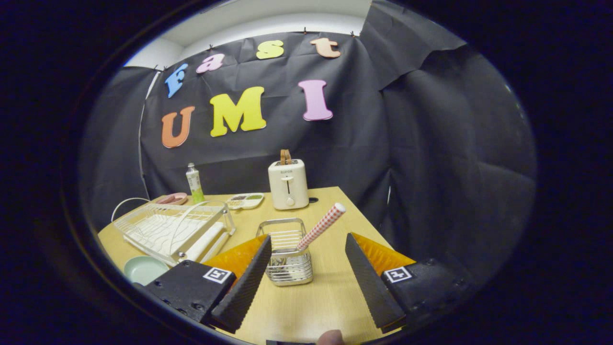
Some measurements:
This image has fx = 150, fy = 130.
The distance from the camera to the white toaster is 45.6 centimetres.
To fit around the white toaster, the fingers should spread 11.2 centimetres.
